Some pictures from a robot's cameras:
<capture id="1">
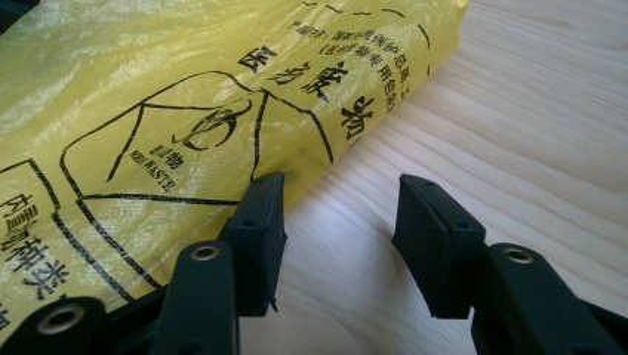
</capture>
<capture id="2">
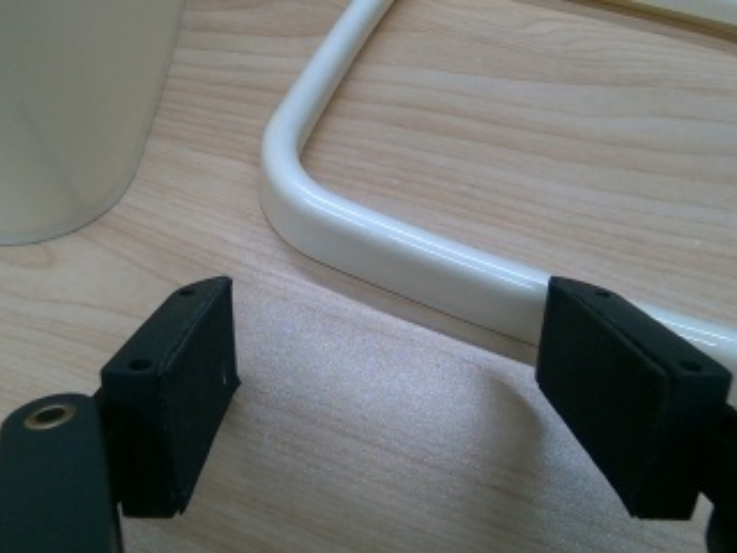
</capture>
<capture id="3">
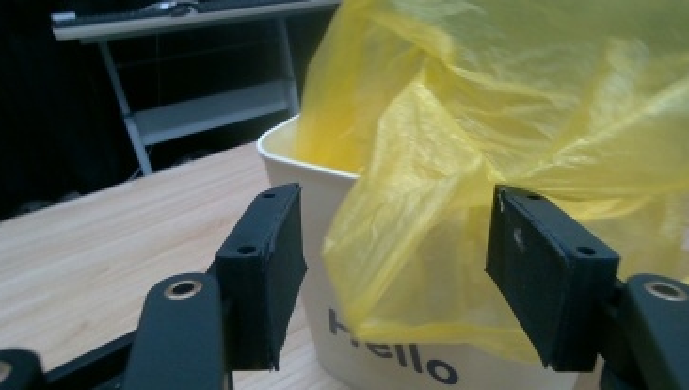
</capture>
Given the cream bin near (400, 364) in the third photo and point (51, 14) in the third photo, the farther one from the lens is point (51, 14) in the third photo.
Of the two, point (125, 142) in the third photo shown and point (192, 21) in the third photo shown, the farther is point (125, 142) in the third photo shown.
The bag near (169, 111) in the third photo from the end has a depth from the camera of 0.096 m.
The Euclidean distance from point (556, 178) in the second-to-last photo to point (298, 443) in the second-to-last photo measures 0.105 m.
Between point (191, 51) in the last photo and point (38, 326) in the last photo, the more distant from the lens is point (191, 51) in the last photo.
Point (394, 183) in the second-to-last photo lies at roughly 0.144 m from the camera.
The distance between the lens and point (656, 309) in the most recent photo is 0.060 m.
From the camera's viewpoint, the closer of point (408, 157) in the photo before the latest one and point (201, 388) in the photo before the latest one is point (201, 388) in the photo before the latest one.
